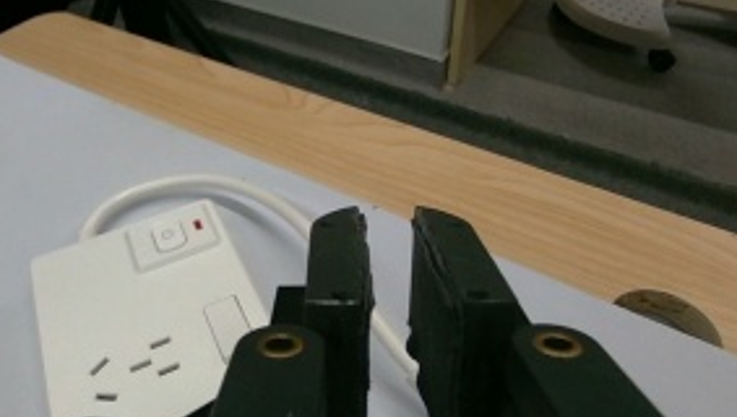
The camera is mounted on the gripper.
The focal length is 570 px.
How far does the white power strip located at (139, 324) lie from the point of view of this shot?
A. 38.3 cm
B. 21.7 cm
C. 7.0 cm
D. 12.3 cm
B.
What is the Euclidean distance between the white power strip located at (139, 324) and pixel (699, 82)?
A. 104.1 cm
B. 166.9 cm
B.
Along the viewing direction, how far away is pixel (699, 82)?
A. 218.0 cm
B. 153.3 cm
B.
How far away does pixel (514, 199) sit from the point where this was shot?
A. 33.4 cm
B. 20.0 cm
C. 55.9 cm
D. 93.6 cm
A.
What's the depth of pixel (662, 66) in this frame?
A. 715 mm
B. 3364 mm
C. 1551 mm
C.
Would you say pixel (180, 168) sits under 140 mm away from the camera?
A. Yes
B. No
B.
